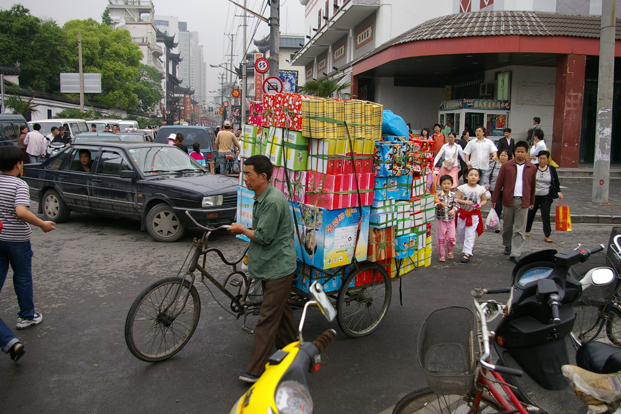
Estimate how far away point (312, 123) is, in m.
3.924
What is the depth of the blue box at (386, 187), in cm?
437.1
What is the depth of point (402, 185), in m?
4.527
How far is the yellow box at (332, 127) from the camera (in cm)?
398.4
